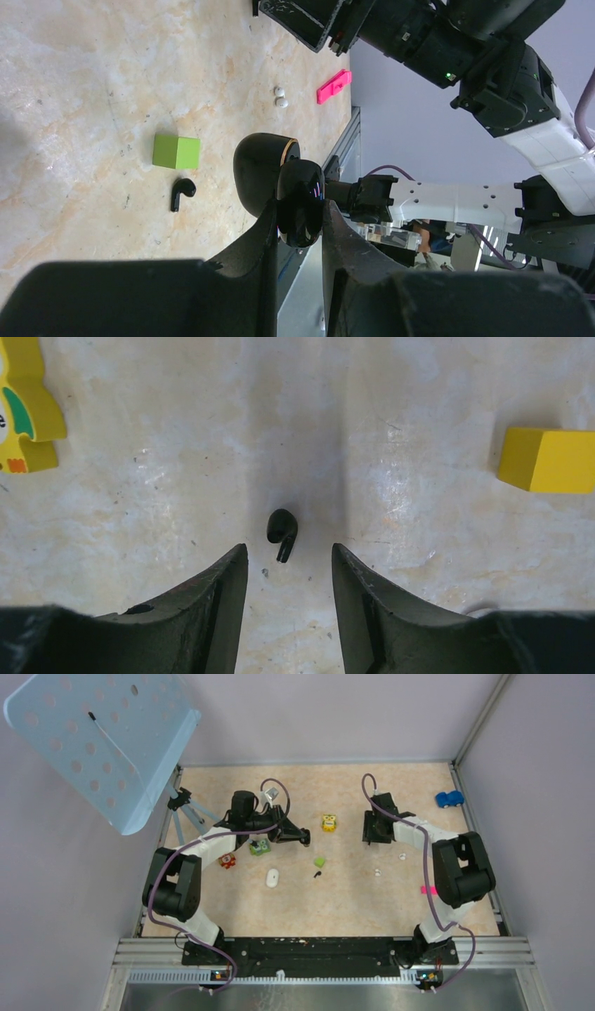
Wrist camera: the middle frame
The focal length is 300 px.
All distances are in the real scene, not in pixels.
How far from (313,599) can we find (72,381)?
0.171 meters

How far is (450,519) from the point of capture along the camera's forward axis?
0.157 meters

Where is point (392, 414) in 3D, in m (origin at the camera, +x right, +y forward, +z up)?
(0.045, 0.143, 0.044)

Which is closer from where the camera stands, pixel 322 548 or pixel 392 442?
pixel 392 442

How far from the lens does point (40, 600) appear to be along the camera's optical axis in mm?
195

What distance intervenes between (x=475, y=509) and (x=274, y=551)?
0.352ft

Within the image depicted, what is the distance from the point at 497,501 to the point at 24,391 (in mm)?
234

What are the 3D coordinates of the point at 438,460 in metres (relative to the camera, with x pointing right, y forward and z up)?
(0.069, 0.148, 0.023)

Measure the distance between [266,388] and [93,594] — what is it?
0.166 m

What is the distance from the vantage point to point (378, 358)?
0.137m

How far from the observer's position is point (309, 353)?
0.138 metres

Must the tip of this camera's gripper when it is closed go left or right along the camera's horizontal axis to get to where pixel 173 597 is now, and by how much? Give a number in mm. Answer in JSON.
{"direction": "left", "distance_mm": 30}

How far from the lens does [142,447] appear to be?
0.158 meters

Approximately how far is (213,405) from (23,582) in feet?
0.559

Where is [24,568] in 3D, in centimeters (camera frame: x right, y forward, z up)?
(-17.1, 18.8, -3.8)

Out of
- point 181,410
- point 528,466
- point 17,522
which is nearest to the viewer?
point 528,466

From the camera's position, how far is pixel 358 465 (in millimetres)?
152

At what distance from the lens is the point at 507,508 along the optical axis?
0.501ft

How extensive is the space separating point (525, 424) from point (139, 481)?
19.5 cm

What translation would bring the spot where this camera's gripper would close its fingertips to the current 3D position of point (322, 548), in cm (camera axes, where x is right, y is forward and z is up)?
(1.8, 1.8, -0.2)

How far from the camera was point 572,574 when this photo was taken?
16.1 centimetres

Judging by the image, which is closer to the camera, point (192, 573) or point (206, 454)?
point (206, 454)

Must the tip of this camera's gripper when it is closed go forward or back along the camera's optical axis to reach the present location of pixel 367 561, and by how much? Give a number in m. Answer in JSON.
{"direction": "forward", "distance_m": 0.019}

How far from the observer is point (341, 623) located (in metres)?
0.119

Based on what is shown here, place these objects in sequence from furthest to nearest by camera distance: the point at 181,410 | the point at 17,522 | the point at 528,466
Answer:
the point at 17,522
the point at 181,410
the point at 528,466

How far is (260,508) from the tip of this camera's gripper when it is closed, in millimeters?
29
